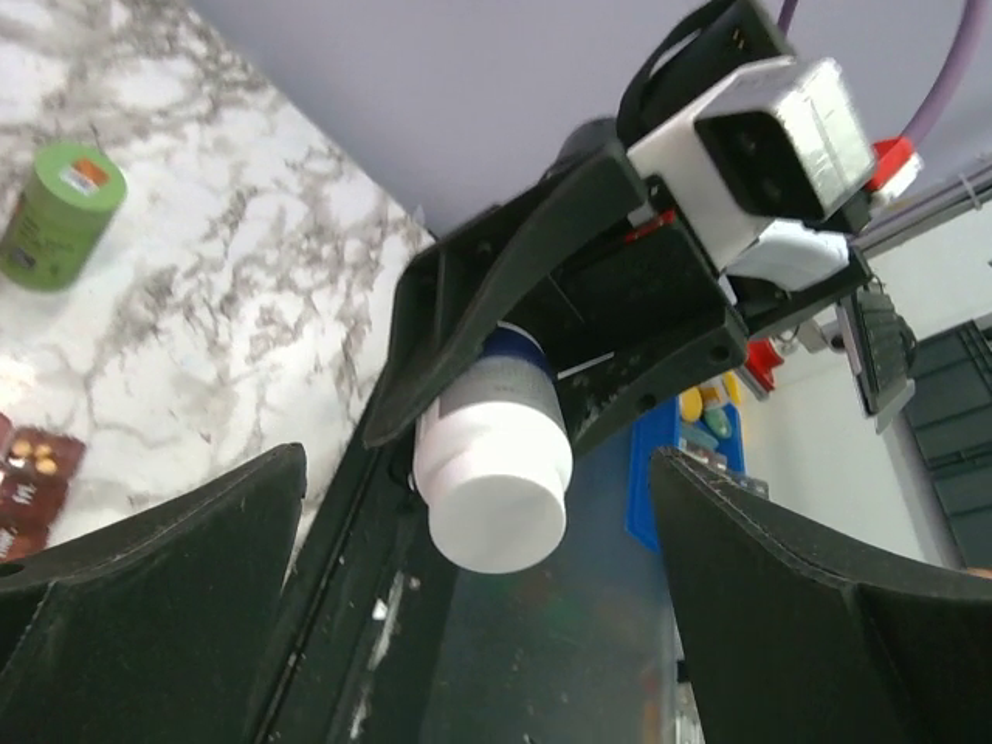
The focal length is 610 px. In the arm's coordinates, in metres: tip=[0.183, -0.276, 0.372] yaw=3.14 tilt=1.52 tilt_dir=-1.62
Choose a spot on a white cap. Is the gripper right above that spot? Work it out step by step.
White cap: at (496, 502)
Going straight down, the gripper lands at: (70, 666)
Offset right in the image: about 0.021 m
Offset up in the image: about -0.002 m
Image right, in the arm's axes = (cos(yaw), sin(yaw)) = (cos(3.14), sin(3.14)) = (-1.000, 0.002)
Image up, in the arm's axes = (-sin(yaw), cos(yaw)) = (-0.002, -1.000)
Move = offset right * image right + offset up * image up = 0.021 * (-1.000, 0.002) + (-0.002) * (-0.002, -1.000) = (-0.021, 0.002) m
New position = tip + move = (0.183, -0.276) + (-0.021, 0.002) = (0.162, -0.274) m
Length of the move = sqrt((-0.021)^2 + 0.002^2) = 0.021 m
Lined up (within 0.02 m)? 0.021 >= 0.02, so no
